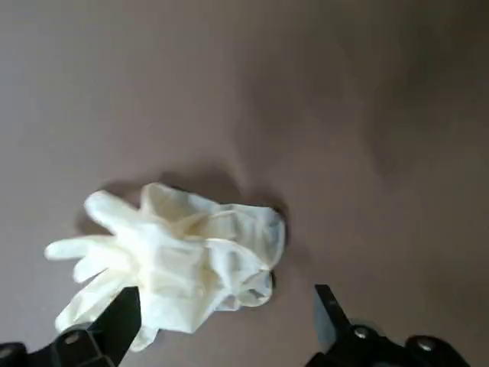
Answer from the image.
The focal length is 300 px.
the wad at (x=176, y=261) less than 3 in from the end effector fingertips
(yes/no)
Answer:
Yes.
